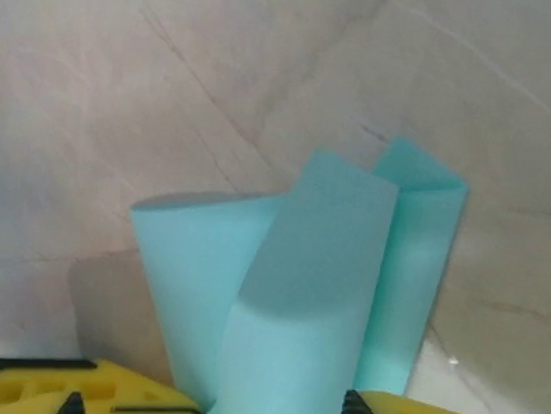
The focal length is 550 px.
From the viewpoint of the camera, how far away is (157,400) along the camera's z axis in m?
0.14

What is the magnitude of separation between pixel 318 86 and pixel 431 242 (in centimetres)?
3.3

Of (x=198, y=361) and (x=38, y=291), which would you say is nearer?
(x=198, y=361)

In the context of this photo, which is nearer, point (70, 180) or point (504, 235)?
point (504, 235)

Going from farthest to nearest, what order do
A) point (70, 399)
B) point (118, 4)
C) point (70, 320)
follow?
point (70, 320) → point (118, 4) → point (70, 399)

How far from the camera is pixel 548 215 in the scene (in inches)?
3.43

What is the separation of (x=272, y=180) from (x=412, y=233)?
0.03 m

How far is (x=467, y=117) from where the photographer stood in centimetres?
8.9

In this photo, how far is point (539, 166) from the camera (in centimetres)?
8.6

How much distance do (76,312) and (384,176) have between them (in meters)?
0.11

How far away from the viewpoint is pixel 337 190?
0.10m

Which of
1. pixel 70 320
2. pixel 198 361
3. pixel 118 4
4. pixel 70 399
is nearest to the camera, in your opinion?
pixel 70 399

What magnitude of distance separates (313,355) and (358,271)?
17 millimetres

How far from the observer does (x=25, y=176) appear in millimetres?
158

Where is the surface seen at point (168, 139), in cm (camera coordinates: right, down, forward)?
(-2.4, -1.5, 12.3)

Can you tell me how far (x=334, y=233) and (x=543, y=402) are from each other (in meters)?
0.04

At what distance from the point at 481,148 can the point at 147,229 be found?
0.262 ft

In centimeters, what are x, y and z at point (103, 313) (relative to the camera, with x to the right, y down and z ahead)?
(-5.1, 3.2, 15.8)

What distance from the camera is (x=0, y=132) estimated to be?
158 mm

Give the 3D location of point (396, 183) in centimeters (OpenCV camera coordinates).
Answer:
(2.0, -0.4, 9.7)

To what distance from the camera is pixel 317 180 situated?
0.338ft

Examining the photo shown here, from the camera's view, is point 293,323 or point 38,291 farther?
point 38,291

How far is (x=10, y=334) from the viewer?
0.644 ft
